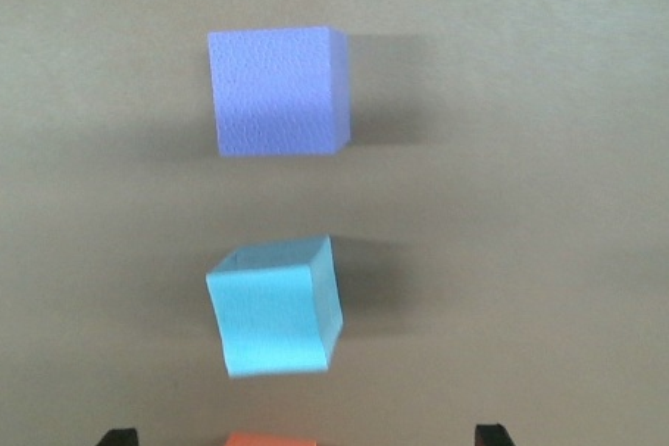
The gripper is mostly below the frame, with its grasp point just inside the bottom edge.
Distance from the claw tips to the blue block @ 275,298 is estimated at twelve centimetres.
